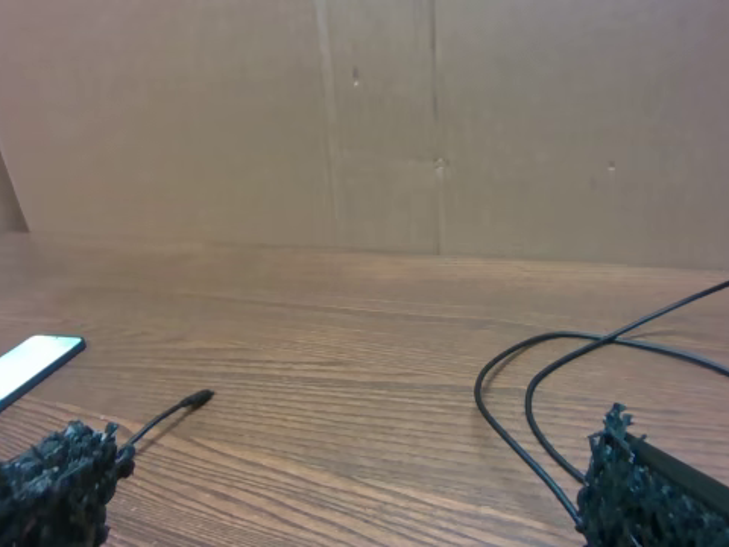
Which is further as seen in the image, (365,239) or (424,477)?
(365,239)

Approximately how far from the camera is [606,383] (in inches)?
15.56

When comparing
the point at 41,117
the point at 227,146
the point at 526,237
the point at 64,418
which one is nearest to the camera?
the point at 64,418

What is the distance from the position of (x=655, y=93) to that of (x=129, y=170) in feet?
2.44

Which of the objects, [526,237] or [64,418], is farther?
[526,237]

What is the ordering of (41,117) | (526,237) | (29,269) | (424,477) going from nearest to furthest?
(424,477)
(526,237)
(29,269)
(41,117)

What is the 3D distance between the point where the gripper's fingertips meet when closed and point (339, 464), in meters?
0.27

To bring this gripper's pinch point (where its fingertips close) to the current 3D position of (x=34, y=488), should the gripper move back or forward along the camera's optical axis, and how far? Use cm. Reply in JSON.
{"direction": "back", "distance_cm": 2.5}

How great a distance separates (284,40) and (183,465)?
51.0cm

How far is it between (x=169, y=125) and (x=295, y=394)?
0.51 meters

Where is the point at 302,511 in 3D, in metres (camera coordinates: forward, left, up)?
(0.311, 0.039, -0.151)

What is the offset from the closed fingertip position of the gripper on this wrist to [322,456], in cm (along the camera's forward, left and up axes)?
(25.6, 2.8, -9.6)

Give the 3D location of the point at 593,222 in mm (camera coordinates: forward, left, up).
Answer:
(575, -265, 59)

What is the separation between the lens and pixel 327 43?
0.60 meters

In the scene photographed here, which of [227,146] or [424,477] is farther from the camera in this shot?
[227,146]

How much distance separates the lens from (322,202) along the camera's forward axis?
69.3 centimetres

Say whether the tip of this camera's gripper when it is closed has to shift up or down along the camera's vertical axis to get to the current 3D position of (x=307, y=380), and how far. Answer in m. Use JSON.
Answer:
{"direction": "down", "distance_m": 0.060}

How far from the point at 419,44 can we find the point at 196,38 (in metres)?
0.31

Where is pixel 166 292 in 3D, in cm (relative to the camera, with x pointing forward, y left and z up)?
(63.5, 25.8, -2.5)

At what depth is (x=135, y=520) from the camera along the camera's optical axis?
1.035 feet

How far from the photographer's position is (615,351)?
43.1 cm

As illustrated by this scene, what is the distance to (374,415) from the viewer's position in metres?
0.39

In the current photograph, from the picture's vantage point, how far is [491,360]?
0.44 meters

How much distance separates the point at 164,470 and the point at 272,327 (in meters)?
0.20

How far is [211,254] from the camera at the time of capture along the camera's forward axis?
2.434ft

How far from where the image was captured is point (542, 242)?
60.5 cm

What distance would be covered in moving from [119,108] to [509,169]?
1.949 ft
